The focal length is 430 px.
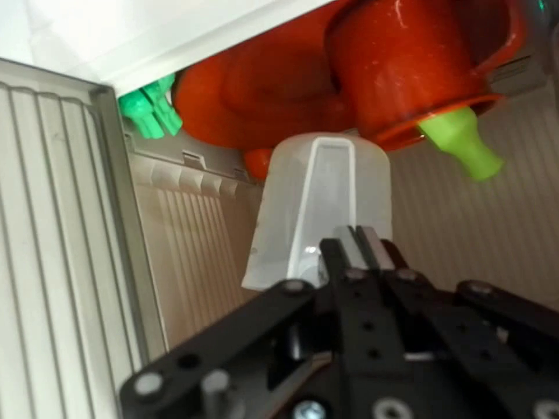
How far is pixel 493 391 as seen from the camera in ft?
0.25

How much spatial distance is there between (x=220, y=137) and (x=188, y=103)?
0.08m

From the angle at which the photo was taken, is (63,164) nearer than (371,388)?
No

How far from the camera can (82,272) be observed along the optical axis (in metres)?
0.19

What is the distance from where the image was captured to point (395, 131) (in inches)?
9.59

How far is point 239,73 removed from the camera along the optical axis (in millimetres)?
284

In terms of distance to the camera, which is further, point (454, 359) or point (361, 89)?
point (361, 89)

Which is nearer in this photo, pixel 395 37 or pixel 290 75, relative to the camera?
pixel 395 37

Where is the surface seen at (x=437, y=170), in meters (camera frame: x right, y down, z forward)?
(0.170, -0.042, 0.462)

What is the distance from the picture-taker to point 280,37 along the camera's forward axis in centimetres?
26.4

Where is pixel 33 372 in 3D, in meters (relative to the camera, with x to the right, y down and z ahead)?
(-0.093, 0.061, 0.160)

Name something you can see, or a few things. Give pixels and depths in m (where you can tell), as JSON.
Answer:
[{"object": "open door leaf", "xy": [6, 244], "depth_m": 0.165}, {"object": "clear jar", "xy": [280, 221]}, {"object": "white sill", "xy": [193, 46], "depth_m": 0.209}, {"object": "red cup", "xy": [402, 70], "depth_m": 0.237}]

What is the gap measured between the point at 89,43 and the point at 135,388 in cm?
20.1

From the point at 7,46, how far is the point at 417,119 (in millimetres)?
253

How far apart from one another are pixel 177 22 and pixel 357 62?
102 millimetres

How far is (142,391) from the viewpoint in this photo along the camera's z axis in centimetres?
8.3

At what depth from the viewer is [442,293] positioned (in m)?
0.13

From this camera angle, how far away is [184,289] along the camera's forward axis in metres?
0.33
